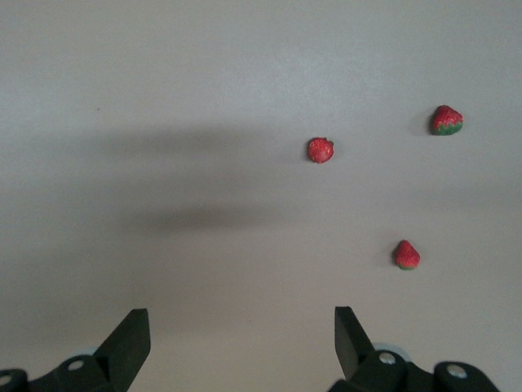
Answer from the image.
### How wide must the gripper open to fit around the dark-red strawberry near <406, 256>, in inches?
About 1.2 inches.

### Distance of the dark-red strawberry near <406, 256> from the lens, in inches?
Somewhere near 16.6 inches.

